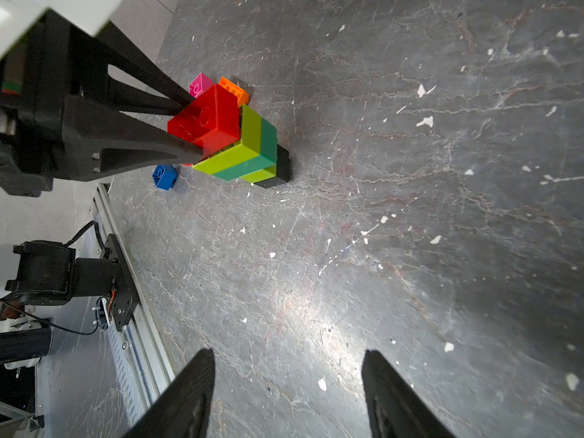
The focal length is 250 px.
Input: the camera and pixel [269, 68] less than 74 cm apart?
Output: Yep
Input: Which one is farther, camera-wise: pixel [228, 312] or the green toy block at [245, 152]? Tell me briefly.
Output: Pixel [228, 312] is more distant.
Input: Pixel [19, 254] — depth? Tell me briefly.
Output: I'd estimate 35.5 cm.
Input: So how far away from us is pixel [153, 407] in this picture? Tell me briefly.
Output: Close to 6.7 cm.
Input: Pixel [43, 106] is less than 19 cm from camera, true?
Output: Yep
Input: Can you tell me whether pixel [287, 237] or pixel [359, 263] is closer to the camera? Tell me briefly.
Output: Pixel [359, 263] is closer to the camera.
Input: Determine the distance from the green toy block at [245, 152] to pixel [43, 106]. Tell me briefly.
Output: roughly 10.6 cm
